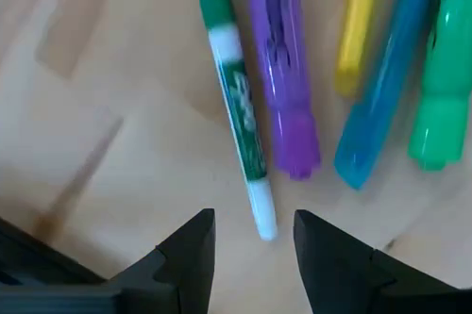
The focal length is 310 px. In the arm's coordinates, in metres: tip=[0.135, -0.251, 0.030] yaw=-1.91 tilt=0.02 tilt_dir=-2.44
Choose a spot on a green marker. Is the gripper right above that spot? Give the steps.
Green marker: at (461, 29)
Spot straight below the gripper: (253, 191)
Gap right in the picture ~ 0.066 m
Gap up in the picture ~ 0.065 m
Picture right, in the arm's axes = (cos(yaw), sin(yaw)) = (cos(-1.91), sin(-1.91)) = (-0.333, -0.943)
Picture up, in the arm's axes = (-sin(yaw), cos(yaw)) = (0.943, -0.333)
Move = gap right * picture right + gap up * picture up = 0.066 * (-0.333, -0.943) + 0.065 * (0.943, -0.333) = (0.039, -0.084) m
Goal = tip + move = (0.135, -0.251) + (0.039, -0.084) = (0.174, -0.335) m
Distance to move = sqrt(0.039**2 + (-0.084)**2) = 0.093 m
Lined up (within 0.02 m)? 0.093 >= 0.02, so no
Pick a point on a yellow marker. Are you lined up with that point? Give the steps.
Yellow marker: at (349, 61)
Spot straight below the gripper: (253, 191)
Gap right in the picture ~ 0.035 m
Gap up in the picture ~ 0.055 m
Picture right, in the arm's axes = (cos(yaw), sin(yaw)) = (cos(-1.91), sin(-1.91)) = (-0.333, -0.943)
Picture up, in the arm's axes = (-sin(yaw), cos(yaw)) = (0.943, -0.333)
Move = gap right * picture right + gap up * picture up = 0.035 * (-0.333, -0.943) + 0.055 * (0.943, -0.333) = (0.040, -0.051) m
Goal = tip + move = (0.135, -0.251) + (0.040, -0.051) = (0.175, -0.302) m
Distance to move = sqrt(0.040**2 + (-0.051)**2) = 0.065 m
Lined up (within 0.02 m)? 0.065 >= 0.02, so no
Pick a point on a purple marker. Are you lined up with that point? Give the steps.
Purple marker: at (303, 158)
Spot straight below the gripper: (253, 191)
Gap right in the picture ~ 0.020 m
Gap up in the picture ~ 0.018 m
Picture right, in the arm's axes = (cos(yaw), sin(yaw)) = (cos(-1.91), sin(-1.91)) = (-0.333, -0.943)
Picture up, in the arm's axes = (-sin(yaw), cos(yaw)) = (0.943, -0.333)
Move = gap right * picture right + gap up * picture up = 0.020 * (-0.333, -0.943) + 0.018 * (0.943, -0.333) = (0.010, -0.025) m
Goal = tip + move = (0.135, -0.251) + (0.010, -0.025) = (0.145, -0.276) m
Distance to move = sqrt(0.010**2 + (-0.025)**2) = 0.027 m
Lined up (within 0.02 m)? 0.027 >= 0.02, so no
